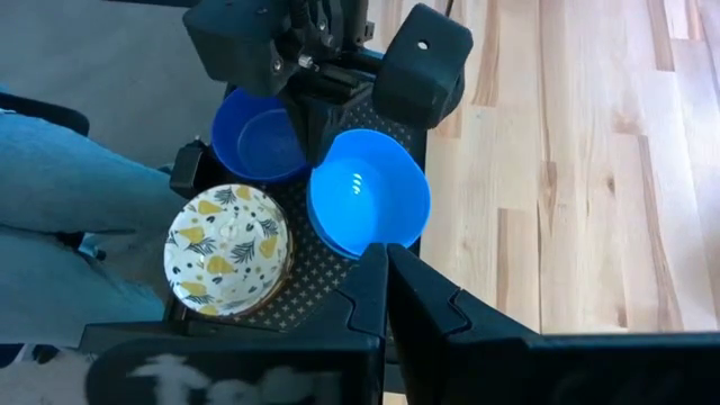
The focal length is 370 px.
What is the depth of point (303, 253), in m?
0.39
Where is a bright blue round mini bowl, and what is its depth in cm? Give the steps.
Location: (368, 189)
Opposite edges: (309, 193), (430, 193)
Size in pixels = 430 - 309 = 121 px
True size ≈ 11.8 cm
Depth = focal length * true size / size in pixels = 370 * 11.8 / 121 = 36.1 cm
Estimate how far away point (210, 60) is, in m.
0.18
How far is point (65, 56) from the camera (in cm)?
142.3
